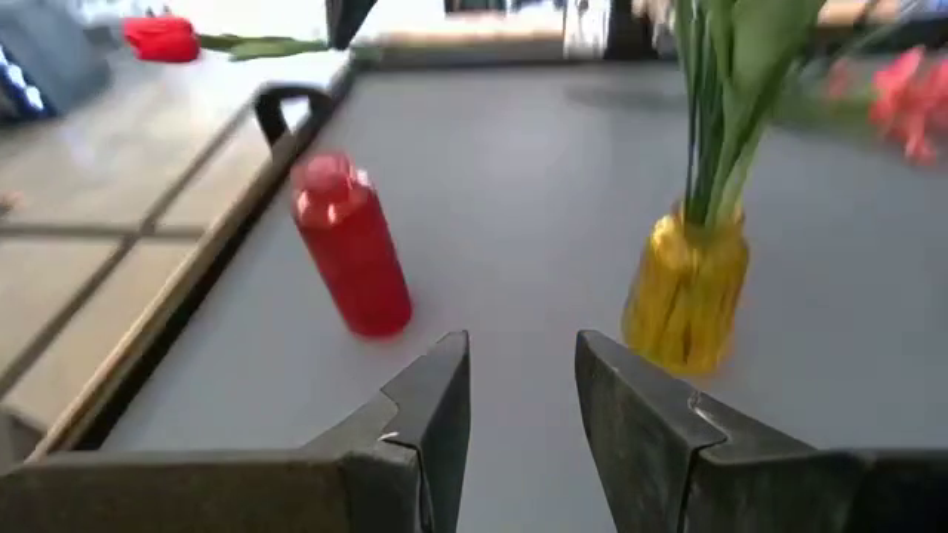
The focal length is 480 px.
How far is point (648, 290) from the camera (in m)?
0.293
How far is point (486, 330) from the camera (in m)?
0.348
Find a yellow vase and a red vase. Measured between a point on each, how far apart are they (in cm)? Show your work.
Yellow vase: pixel (692, 264), depth: about 25.7 cm
Red vase: pixel (336, 208), depth: about 27.6 cm
Offset across the image: about 19.9 cm
Depth offset = 27.6 - 25.7 = 1.9 cm
Straight-line distance = sqrt(offset across the image^2 + depth offset^2) = sqrt(19.9^2 + 1.9^2) = 20.0 cm
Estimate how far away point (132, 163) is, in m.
2.260
